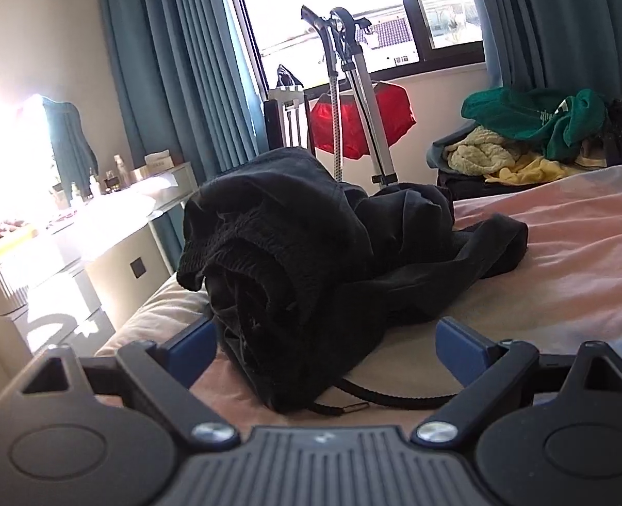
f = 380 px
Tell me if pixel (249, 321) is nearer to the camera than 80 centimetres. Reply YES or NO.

YES

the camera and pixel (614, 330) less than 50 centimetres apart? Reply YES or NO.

YES

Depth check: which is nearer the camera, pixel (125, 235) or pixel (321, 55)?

Pixel (125, 235)

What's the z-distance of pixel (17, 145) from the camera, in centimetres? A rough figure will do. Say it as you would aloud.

One hundred twenty-six centimetres

